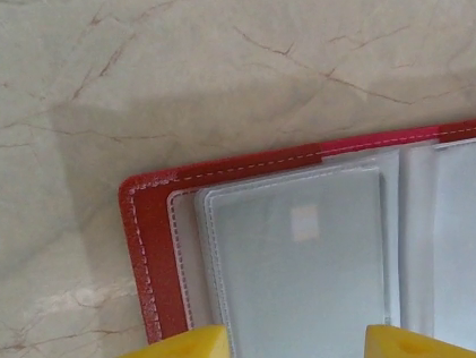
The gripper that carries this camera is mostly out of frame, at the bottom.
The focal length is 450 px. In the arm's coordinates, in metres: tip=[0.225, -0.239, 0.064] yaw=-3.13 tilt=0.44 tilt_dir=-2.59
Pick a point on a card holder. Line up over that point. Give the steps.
Card holder: at (435, 236)
Spot straight below the gripper: (245, 273)
Error right in the picture ≈ 0.066 m
Error up in the picture ≈ 0.002 m
Picture right, in the arm's axes = (cos(yaw), sin(yaw)) = (cos(-3.13), sin(-3.13)) = (-1.000, -0.012)
Picture up, in the arm's axes = (-sin(yaw), cos(yaw)) = (0.012, -1.000)
Move = error right * picture right + error up * picture up = 0.066 * (-1.000, -0.012) + 0.002 * (0.012, -1.000) = (-0.066, -0.003) m
Goal = tip + move = (0.225, -0.239) + (-0.066, -0.003) = (0.159, -0.242) m
Distance to move = sqrt((-0.066)^2 + (-0.003)^2) = 0.066 m
Lined up to begin with (within 0.02 m)? 0.066 >= 0.02, so no
